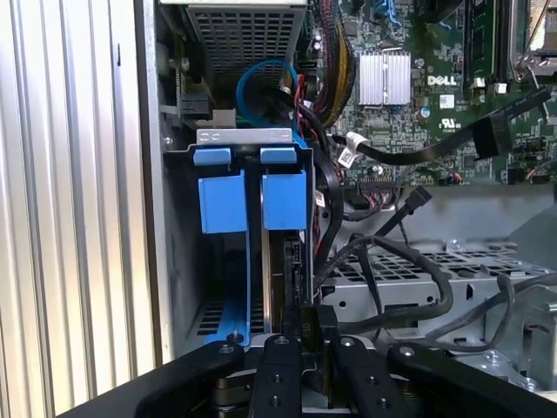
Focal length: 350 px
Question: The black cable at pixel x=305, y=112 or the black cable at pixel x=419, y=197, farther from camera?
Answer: black cable at pixel x=419, y=197

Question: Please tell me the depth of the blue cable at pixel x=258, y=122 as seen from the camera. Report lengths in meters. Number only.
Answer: 0.217

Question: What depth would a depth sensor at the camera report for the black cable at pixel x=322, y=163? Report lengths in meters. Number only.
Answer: 0.202

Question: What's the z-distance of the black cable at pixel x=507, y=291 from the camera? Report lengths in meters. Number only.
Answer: 0.185

